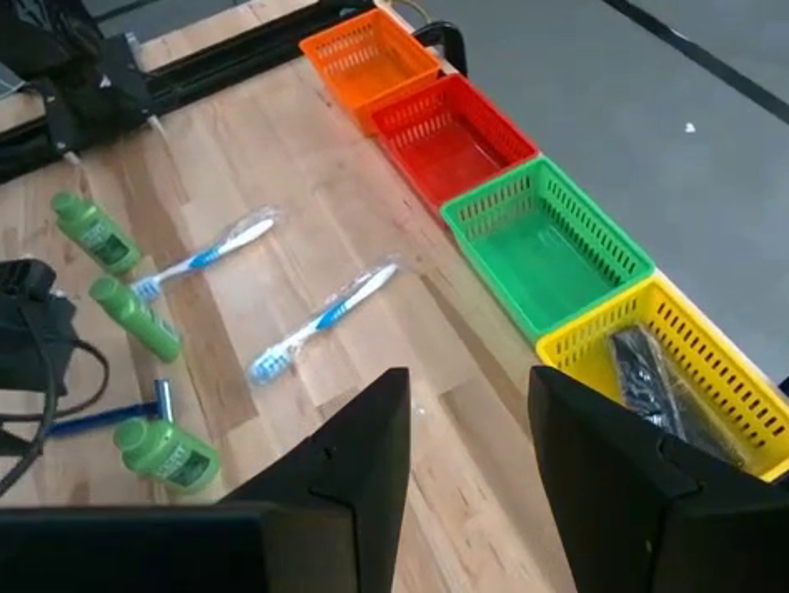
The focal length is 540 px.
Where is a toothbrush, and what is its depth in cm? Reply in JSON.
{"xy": [273, 362], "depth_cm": 46.3}
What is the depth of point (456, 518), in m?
0.384
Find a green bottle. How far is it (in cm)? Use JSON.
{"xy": [85, 220], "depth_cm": 49.0}
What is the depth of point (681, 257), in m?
1.451
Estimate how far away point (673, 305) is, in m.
0.399
